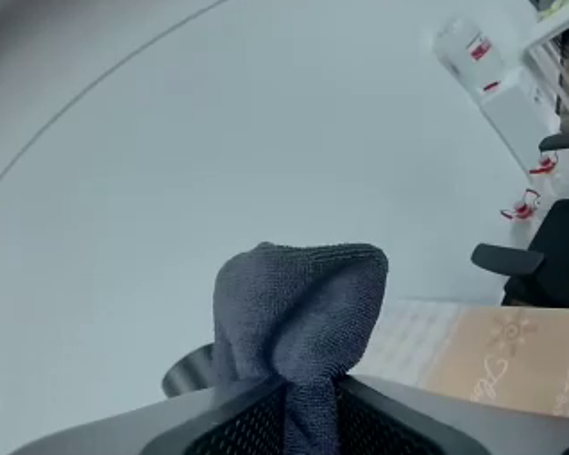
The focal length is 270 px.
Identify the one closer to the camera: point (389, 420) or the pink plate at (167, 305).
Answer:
I can't tell, because I don't see any pink plate.
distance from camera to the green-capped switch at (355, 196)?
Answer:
I can't answer that: there isn't a green-capped switch in the photo.
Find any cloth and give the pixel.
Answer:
(299, 300)
